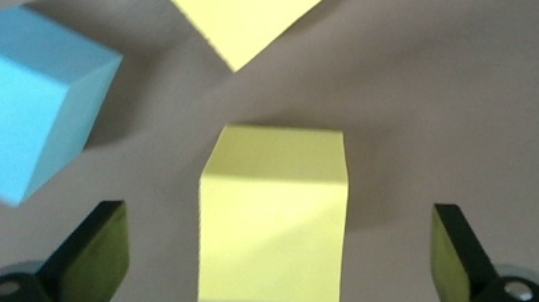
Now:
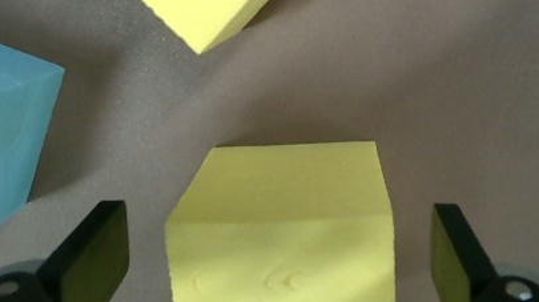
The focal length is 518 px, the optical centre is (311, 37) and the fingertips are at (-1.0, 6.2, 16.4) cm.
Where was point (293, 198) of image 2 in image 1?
[283, 167]
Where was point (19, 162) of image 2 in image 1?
[85, 122]
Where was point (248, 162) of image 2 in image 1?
[252, 138]
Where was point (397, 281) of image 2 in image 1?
[345, 234]
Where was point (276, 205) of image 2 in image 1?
[272, 171]
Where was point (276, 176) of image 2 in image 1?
[272, 150]
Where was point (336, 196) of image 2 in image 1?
[311, 167]
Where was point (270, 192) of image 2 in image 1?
[268, 161]
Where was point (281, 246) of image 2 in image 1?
[272, 198]
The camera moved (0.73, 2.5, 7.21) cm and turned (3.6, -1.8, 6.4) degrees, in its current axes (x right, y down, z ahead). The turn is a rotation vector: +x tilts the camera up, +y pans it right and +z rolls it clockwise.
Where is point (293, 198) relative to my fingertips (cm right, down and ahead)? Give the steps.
In image 1: (283, 167)
Lens distortion: small
Corrected for the turn = (283, 167) rotated by (-3.6, 1.8, -6.4) degrees = (316, 203)
Parallax in x = 316 - 293 = 23 px
Pixels from centre = 316 - 311 = 5 px
Depth = (focal length × move right - pixels from centre × move ahead) / parallax = (518 × 0.73 - 5 × 7.21) / 23 = (378.14 - 36.05) / 23 = 342.09 / 23 = 14.9 cm
Right of the camera = (x - centre x) × depth / focal length = (293 - 311) × 14.9 / 518 = -0.5 cm
Down from the camera = (y - centre y) × depth / focal length = (198 - 37) × 14.9 / 518 = 4.6 cm
From the fingertips = (right, down, depth) - fingertips = (-0.5, 4.6, 14.9) - (-1.0, 6.2, 16.4) = (0.5, -1.6, -1.5) cm
If I closed now, would that point be between the fingertips? maybe
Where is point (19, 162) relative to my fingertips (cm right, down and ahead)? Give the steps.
In image 1: (85, 122)
Lens distortion: small
Corrected for the turn = (85, 122) rotated by (-3.6, 1.8, -6.4) degrees = (114, 178)
Parallax in x = 114 - 19 = 95 px
Pixels from centre = 114 - 311 = -197 px
Depth = (focal length × move right - pixels from centre × move ahead) / parallax = (518 × 0.73 - (-197) × 7.21) / 95 = (378.14 - (-1420.37)) / 95 = 1798.51 / 95 = 18.9 cm
Right of the camera ≈ -10.8 cm
Down from the camera ≈ 4.6 cm
From the fingertips = (right, down, depth) - fingertips = (-10.8, 4.6, 18.9) - (-1.0, 6.2, 16.4) = (-9.8, -1.6, 2.5) cm
If I closed now, would that point be between the fingertips? no
